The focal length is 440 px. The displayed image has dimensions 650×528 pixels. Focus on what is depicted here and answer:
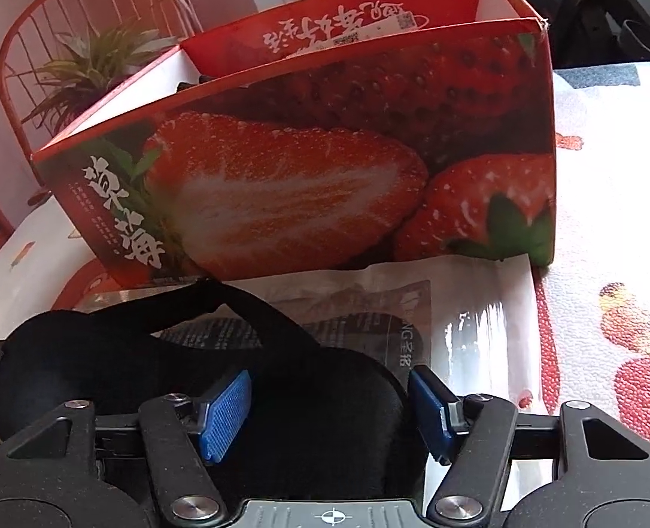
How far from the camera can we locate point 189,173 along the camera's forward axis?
0.23 meters

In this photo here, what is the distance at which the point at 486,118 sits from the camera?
17.1 cm

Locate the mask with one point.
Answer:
(110, 363)

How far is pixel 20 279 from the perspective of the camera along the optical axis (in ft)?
1.40

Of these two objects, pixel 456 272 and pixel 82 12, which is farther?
pixel 82 12

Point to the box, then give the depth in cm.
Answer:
(319, 165), 20.7 cm

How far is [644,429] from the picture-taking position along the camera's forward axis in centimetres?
13.7

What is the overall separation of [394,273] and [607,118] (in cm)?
24.5

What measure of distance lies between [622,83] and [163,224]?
1.418 feet

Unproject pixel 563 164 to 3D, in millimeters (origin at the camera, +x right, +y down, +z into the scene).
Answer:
(167, -71, 278)

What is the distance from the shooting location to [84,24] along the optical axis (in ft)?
2.12

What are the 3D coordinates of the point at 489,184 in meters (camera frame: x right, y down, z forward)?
(0.075, -0.036, 0.192)

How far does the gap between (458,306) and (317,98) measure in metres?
0.11

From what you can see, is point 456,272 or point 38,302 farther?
point 38,302

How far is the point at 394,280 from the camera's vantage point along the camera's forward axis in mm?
228

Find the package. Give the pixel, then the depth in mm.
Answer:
(469,327), 194 mm

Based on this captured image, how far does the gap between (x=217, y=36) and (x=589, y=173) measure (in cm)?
35.4

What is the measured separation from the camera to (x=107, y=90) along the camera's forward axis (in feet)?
2.40

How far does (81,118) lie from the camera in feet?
0.96

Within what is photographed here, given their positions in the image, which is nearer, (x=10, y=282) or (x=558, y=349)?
(x=558, y=349)
